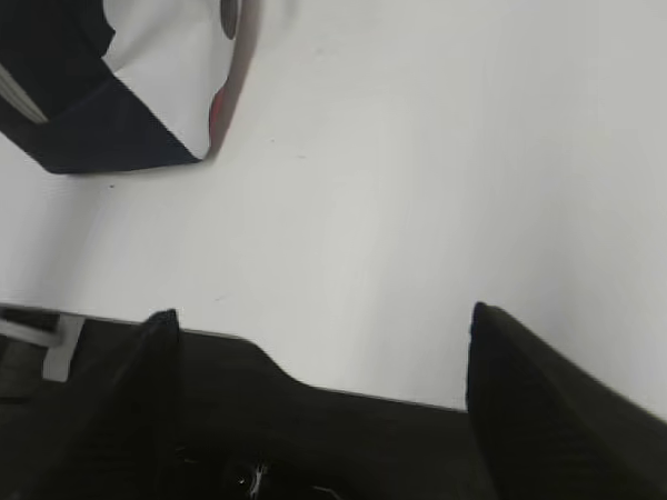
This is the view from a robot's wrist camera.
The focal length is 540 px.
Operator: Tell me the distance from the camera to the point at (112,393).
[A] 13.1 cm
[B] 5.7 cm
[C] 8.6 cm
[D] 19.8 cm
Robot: [C] 8.6 cm
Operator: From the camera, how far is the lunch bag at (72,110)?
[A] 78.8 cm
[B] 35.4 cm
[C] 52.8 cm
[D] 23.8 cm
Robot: [B] 35.4 cm
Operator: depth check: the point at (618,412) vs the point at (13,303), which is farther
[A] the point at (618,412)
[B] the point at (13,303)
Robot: [B] the point at (13,303)
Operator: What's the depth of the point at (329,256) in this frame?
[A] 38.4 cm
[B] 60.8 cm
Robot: [A] 38.4 cm
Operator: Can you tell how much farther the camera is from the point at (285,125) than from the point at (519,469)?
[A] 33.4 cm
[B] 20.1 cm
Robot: [A] 33.4 cm
